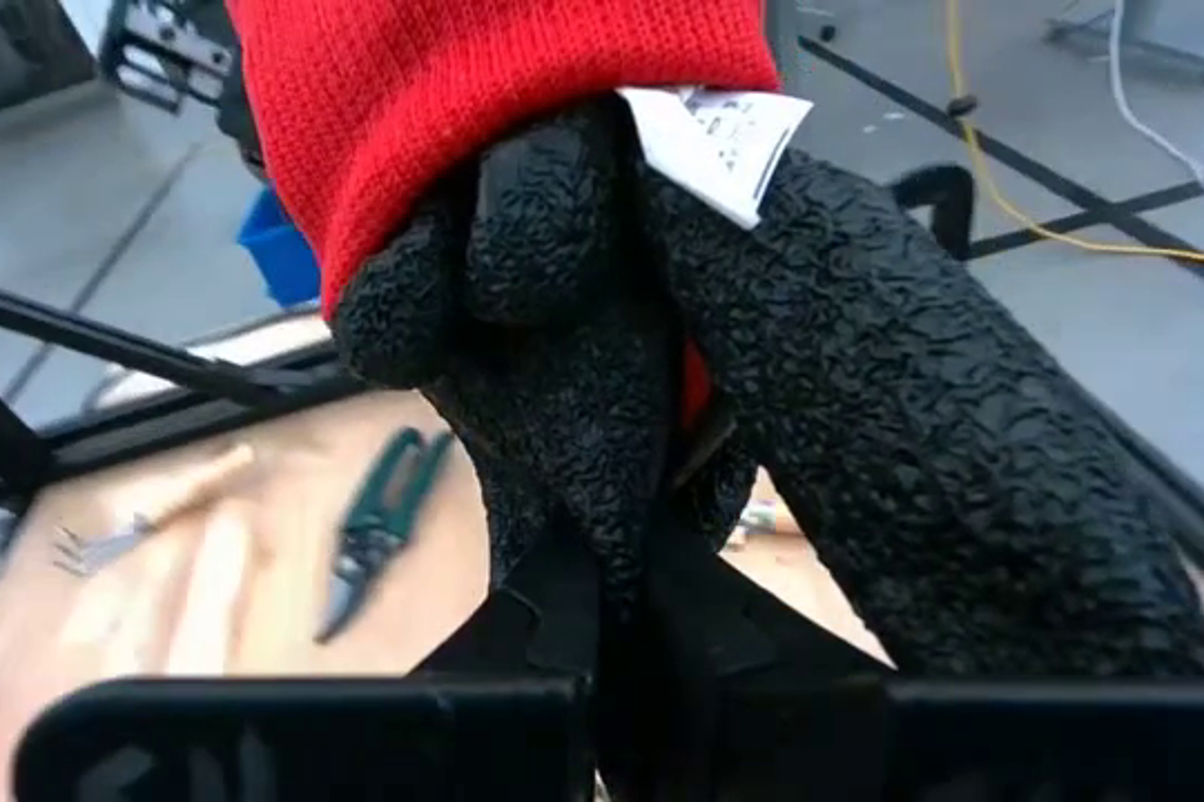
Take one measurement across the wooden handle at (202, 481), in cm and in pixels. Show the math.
Real size ≈ 9.5 cm
Opposite edges: (140, 518), (252, 453)
Size in pixels = √((252 − 140)² + (518 − 453)²) = 129 px
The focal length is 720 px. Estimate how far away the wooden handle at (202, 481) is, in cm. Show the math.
Depth = focal length × real size ÷ size in pixels = 720 × 9.5 ÷ 129 = 53.0 cm
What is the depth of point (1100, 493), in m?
0.07
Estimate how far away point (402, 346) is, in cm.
9.3
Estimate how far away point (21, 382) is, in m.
2.79
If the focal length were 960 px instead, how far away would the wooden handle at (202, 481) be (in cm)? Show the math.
Depth = focal length × real size ÷ size in pixels = 960 × 9.5 ÷ 129 = 70.7 cm
